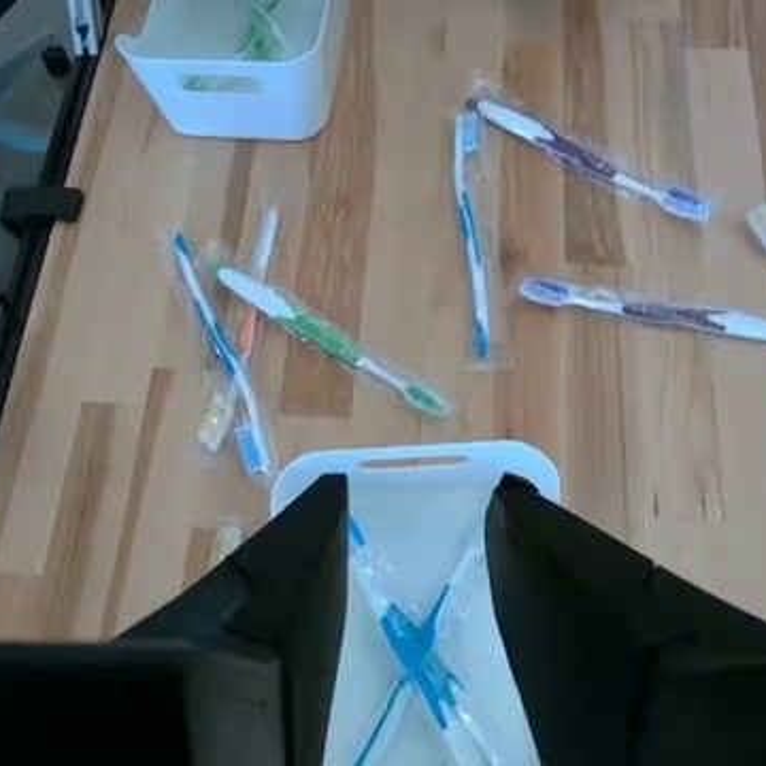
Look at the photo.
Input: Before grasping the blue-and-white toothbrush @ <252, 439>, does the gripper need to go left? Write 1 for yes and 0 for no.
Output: 1
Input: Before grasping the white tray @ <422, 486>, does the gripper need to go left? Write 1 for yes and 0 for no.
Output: 0
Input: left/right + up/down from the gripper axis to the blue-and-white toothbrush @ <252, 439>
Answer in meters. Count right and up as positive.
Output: [-0.07, -0.12]
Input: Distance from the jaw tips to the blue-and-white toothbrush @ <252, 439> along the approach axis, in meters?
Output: 0.28
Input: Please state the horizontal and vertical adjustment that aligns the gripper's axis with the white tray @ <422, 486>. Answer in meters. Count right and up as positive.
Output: [0.03, -0.13]
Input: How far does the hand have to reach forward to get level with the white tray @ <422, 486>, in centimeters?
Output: 25
